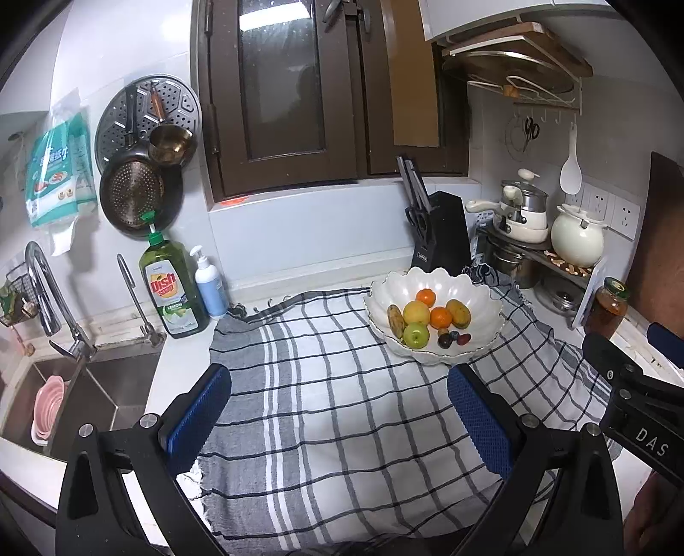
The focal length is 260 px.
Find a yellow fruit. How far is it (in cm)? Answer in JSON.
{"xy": [416, 312], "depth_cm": 49.2}
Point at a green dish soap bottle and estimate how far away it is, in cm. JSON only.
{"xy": [171, 291], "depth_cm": 48.3}
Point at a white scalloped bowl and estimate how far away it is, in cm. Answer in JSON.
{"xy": [479, 295], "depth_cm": 52.4}
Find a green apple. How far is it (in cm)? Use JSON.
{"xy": [416, 335], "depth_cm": 45.3}
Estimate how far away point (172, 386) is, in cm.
42.0
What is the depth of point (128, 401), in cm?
39.7
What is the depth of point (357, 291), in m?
0.656
